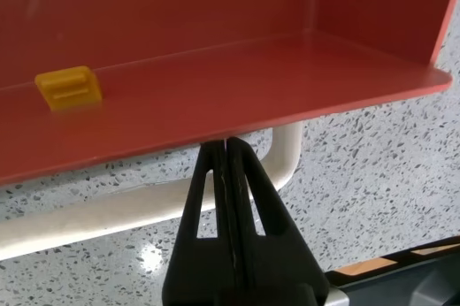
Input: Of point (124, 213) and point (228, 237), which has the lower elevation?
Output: Point (124, 213).
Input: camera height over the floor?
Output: 12 centimetres.
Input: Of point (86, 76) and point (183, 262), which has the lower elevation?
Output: Point (86, 76).
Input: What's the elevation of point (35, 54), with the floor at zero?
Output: 0 centimetres.
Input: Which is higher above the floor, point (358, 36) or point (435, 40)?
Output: Point (435, 40).
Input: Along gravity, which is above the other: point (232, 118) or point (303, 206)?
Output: Point (232, 118).
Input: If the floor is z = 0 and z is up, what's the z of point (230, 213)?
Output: 6 centimetres.
